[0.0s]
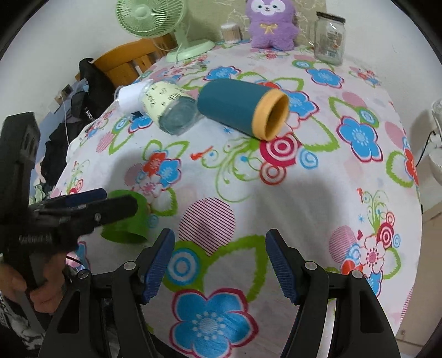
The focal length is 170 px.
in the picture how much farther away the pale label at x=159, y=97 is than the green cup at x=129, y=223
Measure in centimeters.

4.8cm

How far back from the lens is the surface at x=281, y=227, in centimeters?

15.0cm

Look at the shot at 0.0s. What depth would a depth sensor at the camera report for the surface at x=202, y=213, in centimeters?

17.5cm

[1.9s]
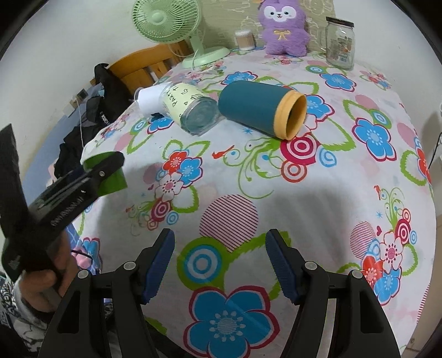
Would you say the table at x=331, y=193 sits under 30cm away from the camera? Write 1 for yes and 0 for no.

1

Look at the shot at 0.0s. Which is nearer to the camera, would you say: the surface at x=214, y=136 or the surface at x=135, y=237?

the surface at x=135, y=237

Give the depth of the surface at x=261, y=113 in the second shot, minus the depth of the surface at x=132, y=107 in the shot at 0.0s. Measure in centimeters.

-8.2cm

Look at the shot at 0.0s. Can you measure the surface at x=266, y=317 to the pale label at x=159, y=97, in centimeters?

27.4cm

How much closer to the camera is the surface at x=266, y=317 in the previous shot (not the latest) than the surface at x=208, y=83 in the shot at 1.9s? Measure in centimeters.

21.5cm

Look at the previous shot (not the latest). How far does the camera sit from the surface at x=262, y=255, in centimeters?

14.3cm

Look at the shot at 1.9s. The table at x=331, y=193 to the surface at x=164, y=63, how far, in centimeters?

82.9cm

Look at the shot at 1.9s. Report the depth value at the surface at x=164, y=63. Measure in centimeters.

60.1cm

